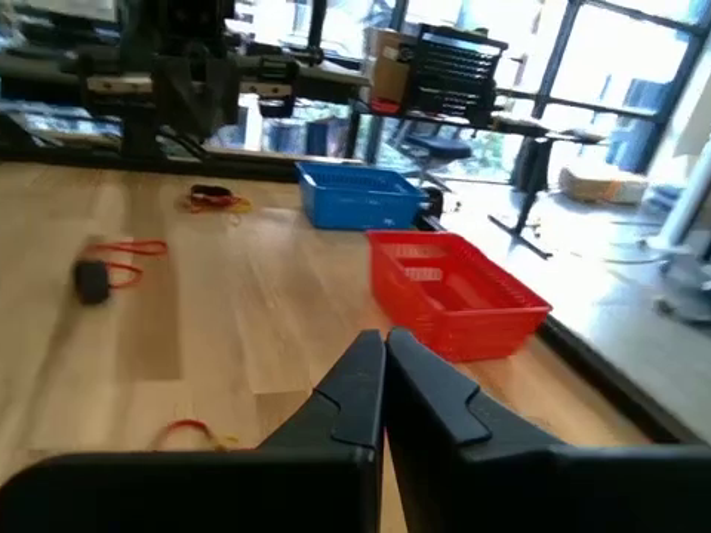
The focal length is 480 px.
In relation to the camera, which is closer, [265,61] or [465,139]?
[265,61]

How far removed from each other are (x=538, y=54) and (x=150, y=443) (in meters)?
4.517

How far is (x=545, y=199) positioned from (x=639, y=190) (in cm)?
110.4

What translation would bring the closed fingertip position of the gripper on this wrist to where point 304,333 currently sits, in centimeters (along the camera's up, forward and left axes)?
(-3.6, 28.2, 4.9)

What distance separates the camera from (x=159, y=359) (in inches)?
13.03

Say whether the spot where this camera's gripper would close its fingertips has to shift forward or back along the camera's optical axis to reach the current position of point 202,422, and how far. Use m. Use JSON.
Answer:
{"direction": "forward", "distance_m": 0.177}

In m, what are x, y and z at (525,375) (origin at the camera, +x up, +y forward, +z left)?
(-0.090, 0.398, -0.139)

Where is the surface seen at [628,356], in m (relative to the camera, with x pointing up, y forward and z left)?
(-0.403, 2.174, -1.226)

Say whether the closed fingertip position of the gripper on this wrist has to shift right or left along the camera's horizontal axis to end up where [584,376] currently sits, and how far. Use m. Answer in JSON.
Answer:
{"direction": "right", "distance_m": 0.186}

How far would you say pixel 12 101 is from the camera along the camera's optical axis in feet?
2.939

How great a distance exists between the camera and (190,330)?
36.6cm

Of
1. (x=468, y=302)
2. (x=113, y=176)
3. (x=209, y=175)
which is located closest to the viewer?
(x=468, y=302)

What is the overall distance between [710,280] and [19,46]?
357.7cm

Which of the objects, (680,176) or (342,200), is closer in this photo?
(342,200)

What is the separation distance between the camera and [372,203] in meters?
0.599

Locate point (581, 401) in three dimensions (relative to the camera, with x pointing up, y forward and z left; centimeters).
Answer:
(-10.6, 37.9, -17.7)

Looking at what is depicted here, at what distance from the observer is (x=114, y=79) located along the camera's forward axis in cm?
38.9

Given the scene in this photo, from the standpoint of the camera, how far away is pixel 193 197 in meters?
0.595

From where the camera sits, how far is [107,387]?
0.974 ft

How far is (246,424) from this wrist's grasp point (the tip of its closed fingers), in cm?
21.2

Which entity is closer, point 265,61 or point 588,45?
point 265,61

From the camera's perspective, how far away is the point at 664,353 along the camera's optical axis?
7.441 ft

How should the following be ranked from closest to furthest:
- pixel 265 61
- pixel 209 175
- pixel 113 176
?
pixel 265 61
pixel 113 176
pixel 209 175

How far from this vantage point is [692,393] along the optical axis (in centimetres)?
199.6

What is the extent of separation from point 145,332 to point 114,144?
0.462 meters

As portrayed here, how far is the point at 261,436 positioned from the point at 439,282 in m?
0.281

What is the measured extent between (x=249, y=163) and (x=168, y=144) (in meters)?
0.124
